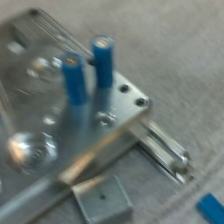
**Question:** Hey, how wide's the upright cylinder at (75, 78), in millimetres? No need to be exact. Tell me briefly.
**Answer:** Something like 16 mm.

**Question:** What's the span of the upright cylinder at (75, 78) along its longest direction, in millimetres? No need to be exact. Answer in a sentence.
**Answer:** It measures roughly 49 mm.

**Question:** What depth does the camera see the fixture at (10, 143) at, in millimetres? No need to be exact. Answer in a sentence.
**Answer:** I'd estimate 347 mm.

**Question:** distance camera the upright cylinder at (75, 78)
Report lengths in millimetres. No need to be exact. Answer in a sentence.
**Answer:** It's roughly 345 mm from the lens.

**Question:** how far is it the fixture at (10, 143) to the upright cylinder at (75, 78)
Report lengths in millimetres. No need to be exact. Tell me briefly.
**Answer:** Roughly 76 mm.

